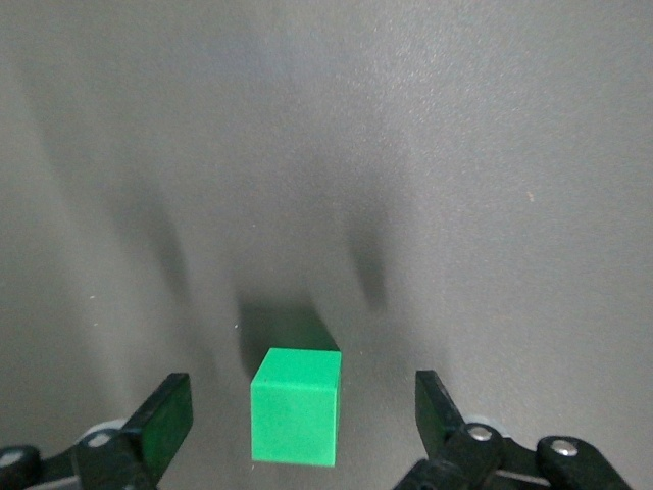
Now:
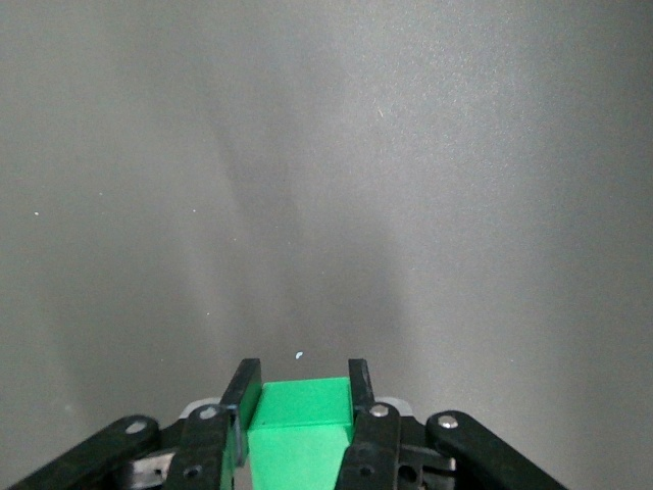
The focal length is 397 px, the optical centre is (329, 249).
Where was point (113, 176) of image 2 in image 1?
[112, 272]
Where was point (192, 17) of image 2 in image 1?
[241, 39]
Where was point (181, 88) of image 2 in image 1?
[220, 146]
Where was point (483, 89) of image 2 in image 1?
out of view
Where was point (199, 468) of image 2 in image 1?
on the gripper
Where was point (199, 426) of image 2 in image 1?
on the gripper
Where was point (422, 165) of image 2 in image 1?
[588, 274]
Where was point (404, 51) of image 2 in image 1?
[575, 105]
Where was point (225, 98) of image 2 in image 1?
[291, 164]
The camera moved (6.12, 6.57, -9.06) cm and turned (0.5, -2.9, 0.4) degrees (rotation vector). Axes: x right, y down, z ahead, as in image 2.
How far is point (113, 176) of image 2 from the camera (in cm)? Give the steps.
In image 1: (112, 272)
Lens distortion: small
Without the rotation = (112, 272) rotated by (-0.5, 2.9, -0.4) degrees = (137, 276)
Shift in y = 276 - 176 = 100 px
Pixels from centre = 276 - 249 = 27 px
Depth = (focal length * move down - pixels from centre * move ahead) / shift = (397 * 6.57 - 27 * (-9.06)) / 100 = (2608.29 - (-244.62)) / 100 = 2852.91 / 100 = 28.5 cm
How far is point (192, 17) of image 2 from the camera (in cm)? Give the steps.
In image 1: (241, 39)
Lens distortion: small
Without the rotation = (241, 39) rotated by (-0.5, 2.9, -0.4) degrees = (261, 46)
Shift in x = 261 - 192 = 69 px
Pixels from centre = 261 - 329 = -68 px
Depth = (focal length * move right - pixels from centre * move ahead) / shift = (397 * 6.12 - (-68) * (-9.06)) / 69 = (2429.64 - 616.08) / 69 = 1813.56 / 69 = 26.3 cm
